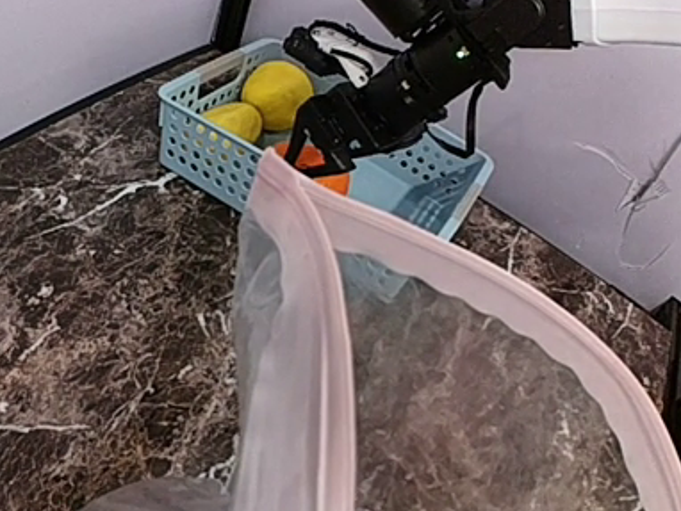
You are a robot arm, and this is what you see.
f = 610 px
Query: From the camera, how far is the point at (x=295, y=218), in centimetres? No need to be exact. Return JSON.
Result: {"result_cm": 13}
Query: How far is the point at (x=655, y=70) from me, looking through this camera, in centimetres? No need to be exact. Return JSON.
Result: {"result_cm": 63}
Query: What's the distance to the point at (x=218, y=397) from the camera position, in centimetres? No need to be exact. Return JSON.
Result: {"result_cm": 43}
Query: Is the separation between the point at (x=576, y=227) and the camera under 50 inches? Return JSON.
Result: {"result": true}
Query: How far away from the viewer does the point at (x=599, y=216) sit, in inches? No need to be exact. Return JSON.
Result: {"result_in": 30}
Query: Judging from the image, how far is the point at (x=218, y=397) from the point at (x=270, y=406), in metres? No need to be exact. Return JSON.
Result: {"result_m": 0.35}
